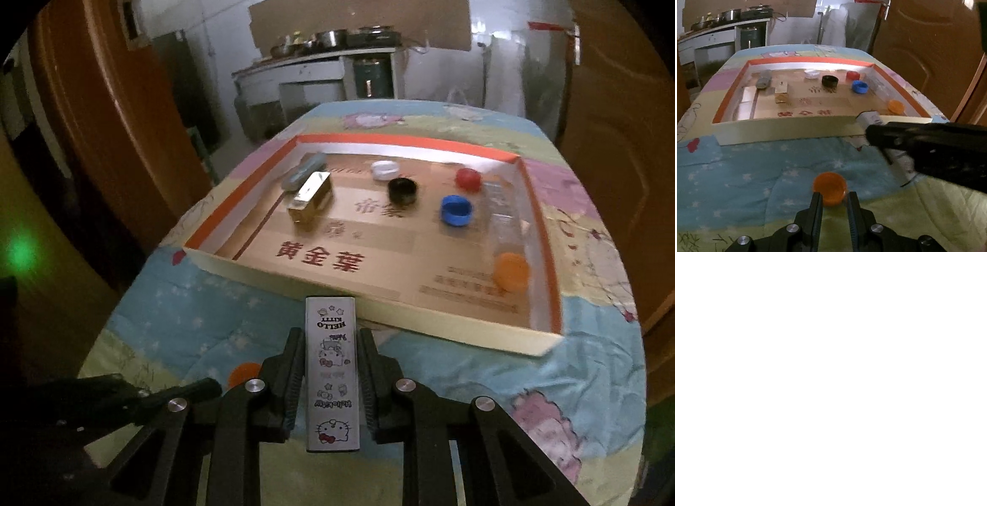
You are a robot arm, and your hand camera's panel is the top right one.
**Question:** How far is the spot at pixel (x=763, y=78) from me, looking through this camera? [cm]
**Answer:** 26.5

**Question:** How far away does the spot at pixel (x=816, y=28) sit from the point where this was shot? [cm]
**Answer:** 184.1

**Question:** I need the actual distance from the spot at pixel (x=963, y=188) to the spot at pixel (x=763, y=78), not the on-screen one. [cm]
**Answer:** 36.7

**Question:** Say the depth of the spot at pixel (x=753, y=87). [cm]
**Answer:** 26.4

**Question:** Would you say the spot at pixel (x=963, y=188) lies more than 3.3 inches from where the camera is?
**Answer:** Yep.

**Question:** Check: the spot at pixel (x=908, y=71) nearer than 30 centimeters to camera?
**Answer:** Nope.

